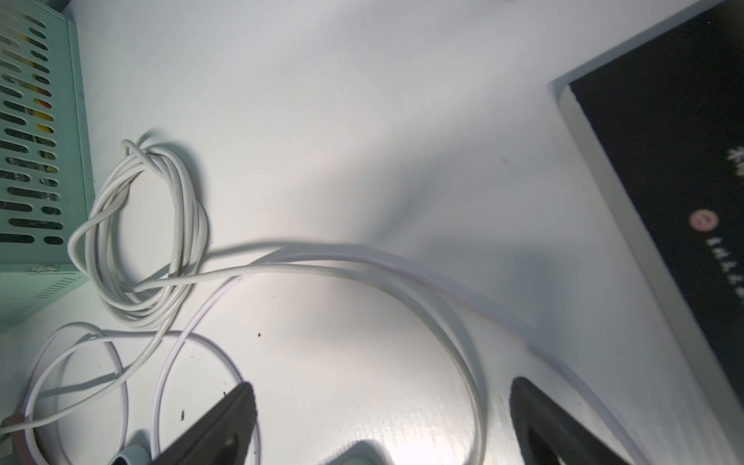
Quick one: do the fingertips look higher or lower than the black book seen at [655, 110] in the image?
lower
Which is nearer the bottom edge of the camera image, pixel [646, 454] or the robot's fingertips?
pixel [646, 454]
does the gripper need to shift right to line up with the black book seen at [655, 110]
yes
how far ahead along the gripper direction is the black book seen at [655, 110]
4.3 centimeters
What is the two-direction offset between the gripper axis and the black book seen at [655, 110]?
right 10.1 centimeters, up 8.5 centimeters
